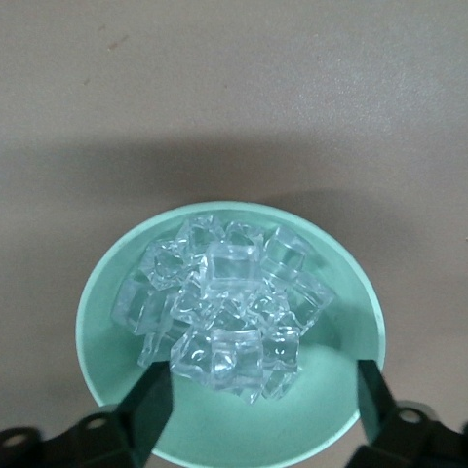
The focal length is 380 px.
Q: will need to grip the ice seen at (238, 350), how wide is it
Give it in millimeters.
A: 25 millimeters
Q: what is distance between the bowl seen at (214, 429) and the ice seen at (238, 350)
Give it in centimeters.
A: 4.5 centimeters
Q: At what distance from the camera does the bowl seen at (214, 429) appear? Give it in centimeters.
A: 19.7 centimeters
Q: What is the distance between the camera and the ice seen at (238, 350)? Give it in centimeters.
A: 19.4 centimeters
